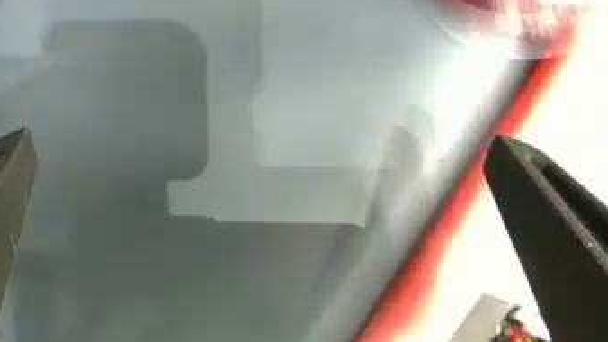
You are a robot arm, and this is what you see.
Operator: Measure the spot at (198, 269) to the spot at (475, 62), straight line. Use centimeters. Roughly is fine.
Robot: distance from the spot at (198, 269) to the spot at (475, 62) is roughly 10 centimeters
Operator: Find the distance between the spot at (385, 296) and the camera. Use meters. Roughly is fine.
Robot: The z-distance from the camera to the spot at (385, 296) is 0.17 meters.
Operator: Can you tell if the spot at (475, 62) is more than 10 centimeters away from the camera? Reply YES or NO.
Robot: YES
